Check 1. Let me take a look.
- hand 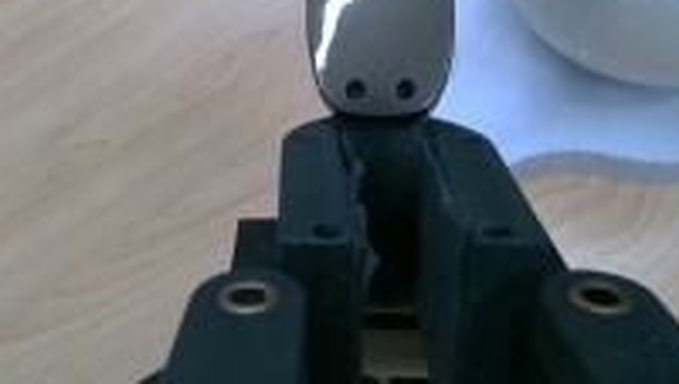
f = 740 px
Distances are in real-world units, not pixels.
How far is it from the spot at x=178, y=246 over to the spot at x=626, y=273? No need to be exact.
Approximately 176 mm.
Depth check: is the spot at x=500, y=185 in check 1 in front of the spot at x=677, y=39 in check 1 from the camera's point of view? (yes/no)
Yes.
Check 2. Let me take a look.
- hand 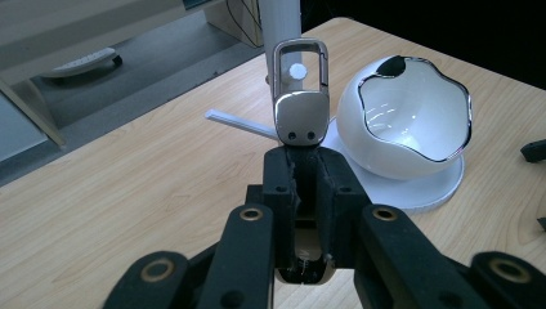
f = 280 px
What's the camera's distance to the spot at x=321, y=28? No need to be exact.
Approximately 578 mm.
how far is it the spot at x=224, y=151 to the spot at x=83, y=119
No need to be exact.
Approximately 1384 mm.
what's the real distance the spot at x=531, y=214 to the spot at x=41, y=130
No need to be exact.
Approximately 1581 mm.
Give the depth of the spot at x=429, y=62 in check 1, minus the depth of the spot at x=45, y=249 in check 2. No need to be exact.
-195 mm.
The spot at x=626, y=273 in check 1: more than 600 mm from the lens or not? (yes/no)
No.
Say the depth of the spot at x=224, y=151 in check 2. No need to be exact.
Approximately 379 mm.
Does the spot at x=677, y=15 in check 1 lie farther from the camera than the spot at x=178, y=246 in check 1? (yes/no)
No.
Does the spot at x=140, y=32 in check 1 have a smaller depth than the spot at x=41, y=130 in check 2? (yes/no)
Yes.
